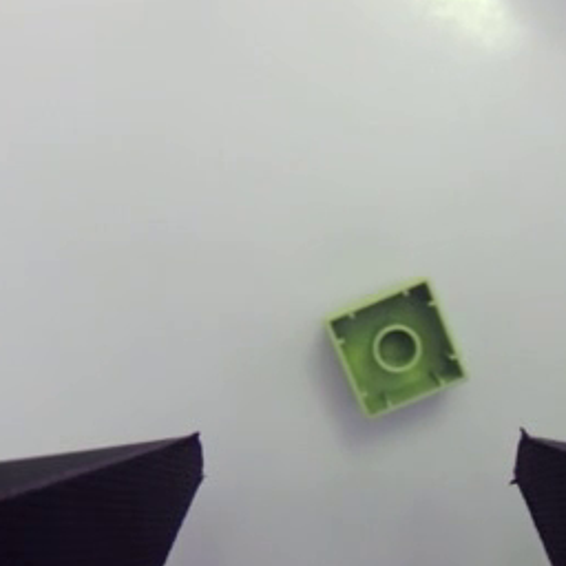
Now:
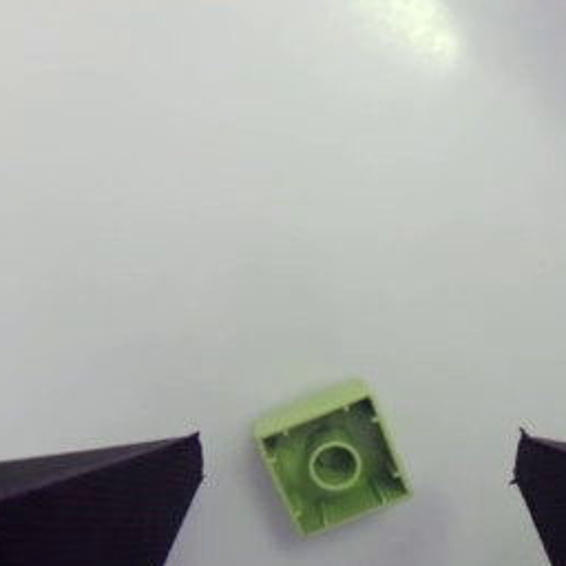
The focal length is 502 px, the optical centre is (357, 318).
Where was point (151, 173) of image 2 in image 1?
[232, 105]
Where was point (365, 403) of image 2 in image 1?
[422, 288]
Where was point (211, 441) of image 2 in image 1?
[284, 335]
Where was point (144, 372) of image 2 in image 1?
[225, 273]
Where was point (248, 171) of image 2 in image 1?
[317, 100]
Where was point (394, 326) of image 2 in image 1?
[449, 229]
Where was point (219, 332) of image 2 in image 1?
[294, 236]
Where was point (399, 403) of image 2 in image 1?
[455, 300]
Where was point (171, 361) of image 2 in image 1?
[250, 263]
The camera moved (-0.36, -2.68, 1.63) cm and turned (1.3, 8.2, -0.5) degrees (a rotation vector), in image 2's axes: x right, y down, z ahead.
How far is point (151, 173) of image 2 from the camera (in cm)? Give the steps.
In image 1: (232, 105)
Lens distortion: too large to triangulate
Estimated depth ≈ 13.0 cm
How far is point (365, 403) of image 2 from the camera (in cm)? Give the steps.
In image 1: (422, 288)
Lens distortion: small
Corrected for the turn = (422, 288) rotated by (-1.3, -8.2, 0.5) degrees = (350, 300)
Disparity in y = 300 − 403 = -103 px
Pixels from centre = 300 − 318 = -18 px
Depth = (focal length × move down − pixels from centre × move ahead) ÷ disparity = (502 × (-2.68) − (-18) × 1.63) ÷ (-103) = (-1345.36 − (-29.34)) ÷ (-103) = -1316.02 ÷ (-103) = 12.8 cm
